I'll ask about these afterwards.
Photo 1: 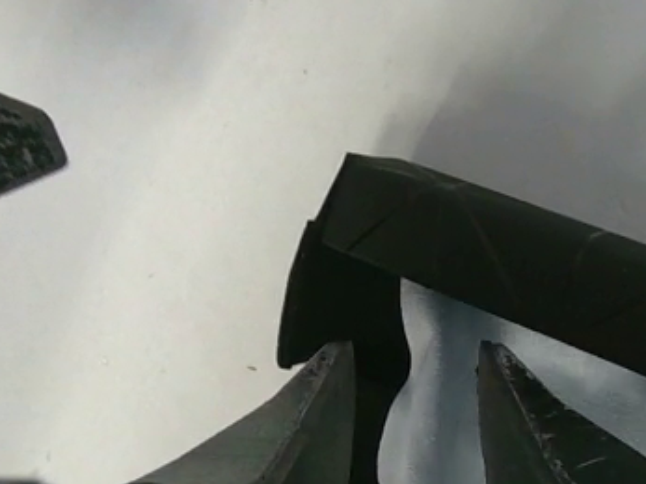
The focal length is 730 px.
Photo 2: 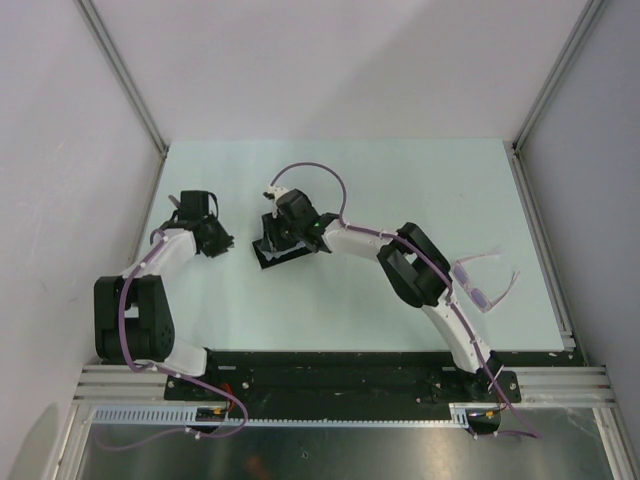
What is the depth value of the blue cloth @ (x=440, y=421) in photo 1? 6.8 in
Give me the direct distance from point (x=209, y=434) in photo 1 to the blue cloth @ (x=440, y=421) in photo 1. 3.1 in
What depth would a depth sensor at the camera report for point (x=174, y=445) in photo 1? 9.0 in
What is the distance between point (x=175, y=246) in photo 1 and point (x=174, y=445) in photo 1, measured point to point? 2.4 in
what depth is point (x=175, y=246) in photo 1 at 8.9 in
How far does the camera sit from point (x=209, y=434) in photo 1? 8.6 in
